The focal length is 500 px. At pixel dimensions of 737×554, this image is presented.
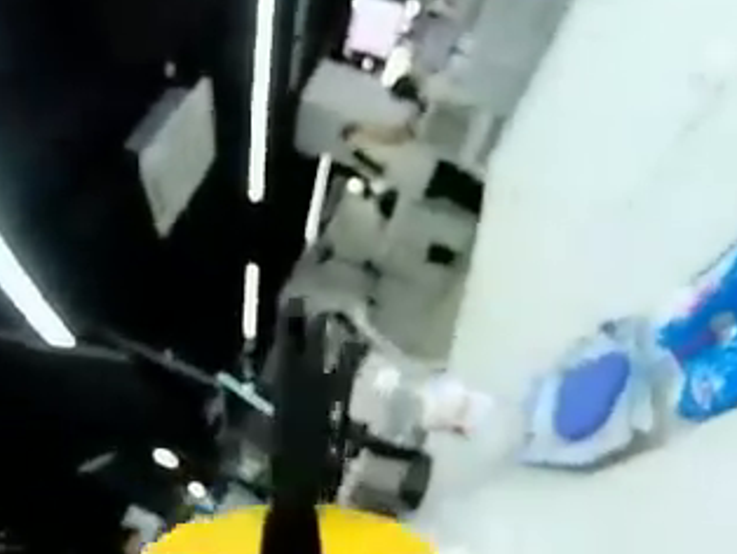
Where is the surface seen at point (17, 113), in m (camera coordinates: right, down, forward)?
(-1.772, -0.877, 2.001)

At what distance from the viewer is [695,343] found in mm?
270

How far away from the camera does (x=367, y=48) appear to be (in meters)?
3.588

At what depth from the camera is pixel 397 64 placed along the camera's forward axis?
3.637 metres

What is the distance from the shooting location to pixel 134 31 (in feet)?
8.451

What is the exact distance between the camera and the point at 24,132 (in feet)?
6.885

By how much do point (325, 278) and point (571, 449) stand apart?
469.6 cm

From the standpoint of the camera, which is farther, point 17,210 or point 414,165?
point 414,165

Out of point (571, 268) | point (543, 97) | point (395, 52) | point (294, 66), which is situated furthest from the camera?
point (294, 66)

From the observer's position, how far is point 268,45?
3972 mm

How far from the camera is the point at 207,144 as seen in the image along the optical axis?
355.2 cm

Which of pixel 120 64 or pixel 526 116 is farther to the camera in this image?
pixel 120 64

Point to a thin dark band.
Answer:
(299, 440)

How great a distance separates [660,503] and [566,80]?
28.33 inches

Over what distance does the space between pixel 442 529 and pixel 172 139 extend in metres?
3.127

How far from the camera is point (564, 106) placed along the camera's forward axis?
0.754 metres

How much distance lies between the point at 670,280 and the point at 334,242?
463.4 cm

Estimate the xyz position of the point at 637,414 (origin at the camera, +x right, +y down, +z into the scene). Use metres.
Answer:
(0.193, 0.093, 0.305)
